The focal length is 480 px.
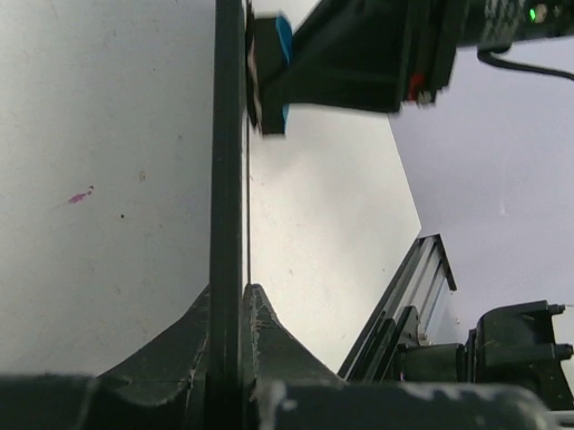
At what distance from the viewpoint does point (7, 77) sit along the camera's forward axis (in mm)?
190

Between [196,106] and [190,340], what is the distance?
0.227 m

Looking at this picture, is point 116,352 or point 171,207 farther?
point 171,207

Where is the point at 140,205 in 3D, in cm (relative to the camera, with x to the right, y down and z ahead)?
(-7.3, -0.5, 23.8)

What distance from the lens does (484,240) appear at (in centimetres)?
70.5

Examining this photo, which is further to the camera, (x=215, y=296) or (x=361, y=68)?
(x=361, y=68)

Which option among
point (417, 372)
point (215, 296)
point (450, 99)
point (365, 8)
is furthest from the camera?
point (450, 99)

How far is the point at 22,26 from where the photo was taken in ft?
0.663

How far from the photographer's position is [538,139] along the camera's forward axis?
0.635m

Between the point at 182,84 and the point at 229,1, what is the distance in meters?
0.190

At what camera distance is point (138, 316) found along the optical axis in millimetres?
220

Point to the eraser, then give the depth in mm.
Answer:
[272,58], 282 mm

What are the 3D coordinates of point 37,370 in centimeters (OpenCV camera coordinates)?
(-9.4, 5.8, 17.2)

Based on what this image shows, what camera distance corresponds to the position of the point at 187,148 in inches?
11.06

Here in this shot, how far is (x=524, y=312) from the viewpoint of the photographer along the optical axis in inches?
16.67

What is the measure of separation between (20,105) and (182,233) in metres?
0.102

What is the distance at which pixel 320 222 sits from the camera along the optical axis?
1.349ft

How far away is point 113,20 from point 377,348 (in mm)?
352
